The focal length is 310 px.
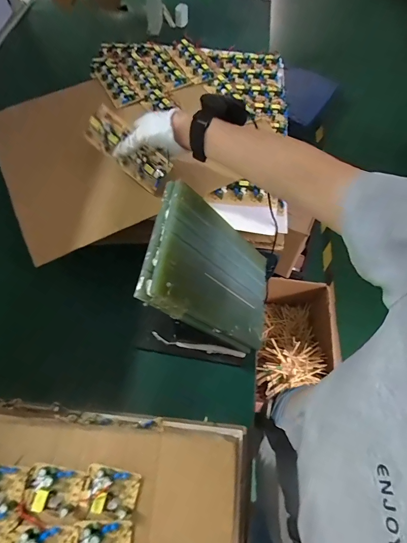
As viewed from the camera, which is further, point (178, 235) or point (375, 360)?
point (178, 235)

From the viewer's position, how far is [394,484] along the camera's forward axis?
19.8 cm

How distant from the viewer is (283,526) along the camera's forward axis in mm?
334

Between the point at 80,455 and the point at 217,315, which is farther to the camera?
the point at 217,315

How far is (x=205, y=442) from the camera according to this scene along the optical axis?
421 mm

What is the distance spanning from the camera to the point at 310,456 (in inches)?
11.18

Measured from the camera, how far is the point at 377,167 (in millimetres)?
2221

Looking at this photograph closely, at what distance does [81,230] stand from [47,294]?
0.416 meters

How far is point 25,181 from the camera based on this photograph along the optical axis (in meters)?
0.555

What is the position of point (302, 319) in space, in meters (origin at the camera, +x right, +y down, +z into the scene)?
(0.399, 0.193, 1.258)

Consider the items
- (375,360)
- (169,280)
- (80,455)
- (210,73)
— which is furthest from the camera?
(210,73)

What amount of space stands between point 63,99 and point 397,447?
75.6cm

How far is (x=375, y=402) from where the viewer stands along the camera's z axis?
0.708ft

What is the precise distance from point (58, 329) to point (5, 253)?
23.5 centimetres

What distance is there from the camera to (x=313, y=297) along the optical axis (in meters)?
1.209

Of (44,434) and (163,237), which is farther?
(163,237)

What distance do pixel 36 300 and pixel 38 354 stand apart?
5.52 inches

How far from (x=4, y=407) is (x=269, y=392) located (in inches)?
31.93

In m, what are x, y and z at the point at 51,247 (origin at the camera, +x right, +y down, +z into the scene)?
(-0.239, -0.038, 0.495)

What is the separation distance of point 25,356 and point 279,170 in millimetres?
741

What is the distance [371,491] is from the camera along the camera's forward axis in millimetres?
210

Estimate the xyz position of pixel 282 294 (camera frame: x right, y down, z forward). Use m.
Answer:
(0.311, 0.091, 1.224)

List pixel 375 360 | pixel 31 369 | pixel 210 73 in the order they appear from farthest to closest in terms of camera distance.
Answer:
1. pixel 31 369
2. pixel 210 73
3. pixel 375 360
